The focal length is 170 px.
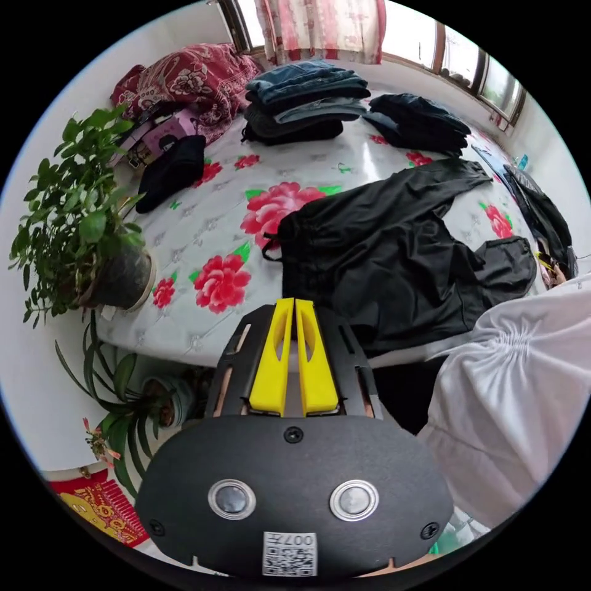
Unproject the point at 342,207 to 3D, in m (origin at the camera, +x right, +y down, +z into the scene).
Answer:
(0.098, -0.200, 0.333)

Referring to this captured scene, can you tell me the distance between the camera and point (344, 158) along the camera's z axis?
0.43 meters

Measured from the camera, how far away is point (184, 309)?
35.8 centimetres

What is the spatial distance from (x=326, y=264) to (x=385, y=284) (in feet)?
0.40

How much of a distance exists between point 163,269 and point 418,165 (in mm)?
905

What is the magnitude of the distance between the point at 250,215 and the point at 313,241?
7.76 inches

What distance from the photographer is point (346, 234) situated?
32.4 cm

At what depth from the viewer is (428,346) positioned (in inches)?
11.28

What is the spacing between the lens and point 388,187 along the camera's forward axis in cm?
36.1

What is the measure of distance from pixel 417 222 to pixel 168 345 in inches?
26.64

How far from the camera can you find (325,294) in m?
0.31

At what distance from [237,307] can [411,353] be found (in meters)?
0.37

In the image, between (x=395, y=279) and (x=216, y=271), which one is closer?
(x=395, y=279)

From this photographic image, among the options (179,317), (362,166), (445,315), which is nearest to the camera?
(445,315)

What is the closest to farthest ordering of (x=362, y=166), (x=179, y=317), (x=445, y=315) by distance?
(x=445, y=315) → (x=179, y=317) → (x=362, y=166)

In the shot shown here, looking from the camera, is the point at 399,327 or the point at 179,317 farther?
the point at 179,317

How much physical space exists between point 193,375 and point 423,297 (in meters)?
1.24

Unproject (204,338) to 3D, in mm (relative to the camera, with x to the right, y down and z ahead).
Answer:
(-201, 83, 338)

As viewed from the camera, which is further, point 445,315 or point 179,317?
point 179,317

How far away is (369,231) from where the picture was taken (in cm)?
32.8

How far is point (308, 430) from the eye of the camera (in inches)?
1.88

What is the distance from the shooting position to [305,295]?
12.44 inches

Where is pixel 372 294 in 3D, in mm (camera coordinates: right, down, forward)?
(140, -11, 305)
